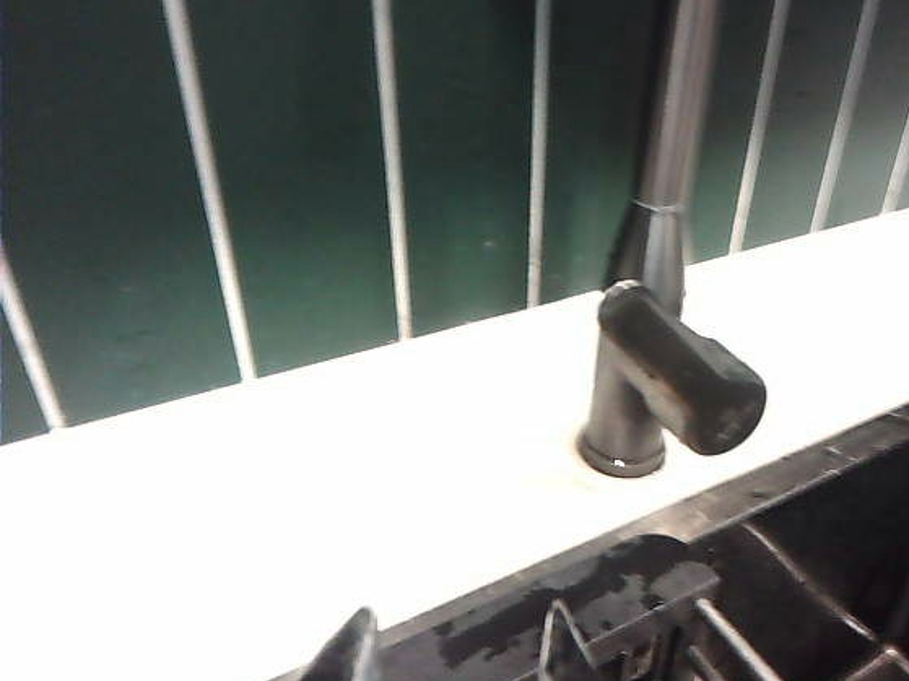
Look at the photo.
To grasp the faucet seen at (651, 356), the jaws have to slide right.
To be level with the faucet seen at (651, 356), the gripper must still advance 17.0 centimetres.
